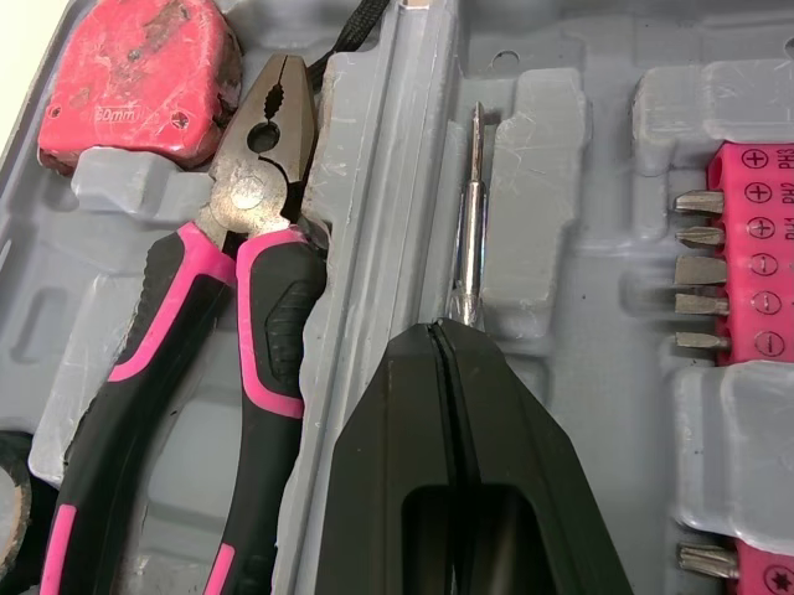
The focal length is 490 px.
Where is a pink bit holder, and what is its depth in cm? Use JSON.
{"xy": [758, 247], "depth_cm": 9.3}
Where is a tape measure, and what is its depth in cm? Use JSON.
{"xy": [130, 74], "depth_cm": 14.5}
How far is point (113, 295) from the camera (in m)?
0.13
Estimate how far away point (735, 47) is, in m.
0.12
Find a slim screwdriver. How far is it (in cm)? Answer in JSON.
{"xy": [469, 210], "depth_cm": 11.3}
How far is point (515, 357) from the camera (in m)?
0.11
